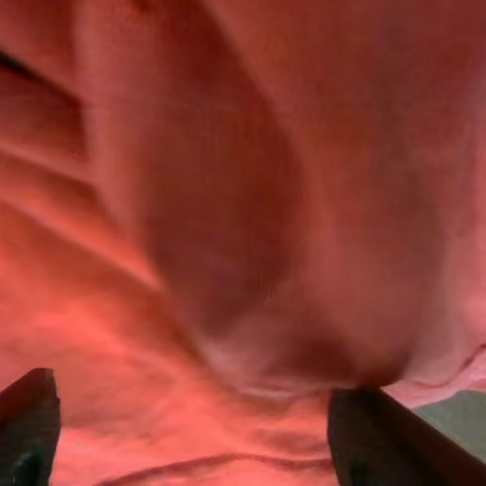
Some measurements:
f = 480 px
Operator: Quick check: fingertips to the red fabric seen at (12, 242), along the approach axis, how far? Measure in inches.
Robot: 0.7 in
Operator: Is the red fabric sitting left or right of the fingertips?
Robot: Left
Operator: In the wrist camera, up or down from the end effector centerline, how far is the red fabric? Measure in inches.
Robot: 1.0 in up
